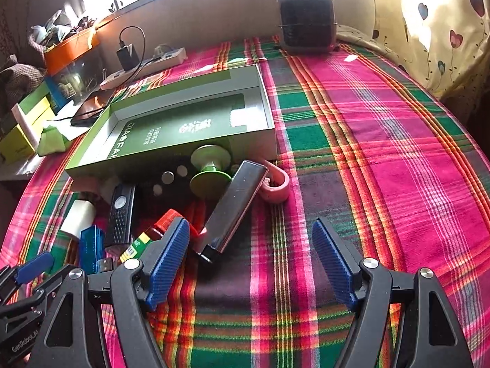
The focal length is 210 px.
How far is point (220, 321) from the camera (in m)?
0.105
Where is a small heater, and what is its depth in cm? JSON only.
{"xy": [305, 20], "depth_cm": 32.2}
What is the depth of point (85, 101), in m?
0.368
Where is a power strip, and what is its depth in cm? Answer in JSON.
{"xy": [146, 67], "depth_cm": 44.5}
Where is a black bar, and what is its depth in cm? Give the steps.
Position in the image: (236, 210)
Edge pixels: (201, 260), (258, 163)
Apparent size = sqrt((258 - 201)^2 + (260 - 163)^2) = 113 px
Actual size: about 7.7 cm
Depth = focal length * actual size / apparent size = 210 * 7.7 / 113 = 14.3 cm
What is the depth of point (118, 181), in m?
0.178
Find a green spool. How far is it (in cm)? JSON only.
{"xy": [210, 169], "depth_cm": 16.1}
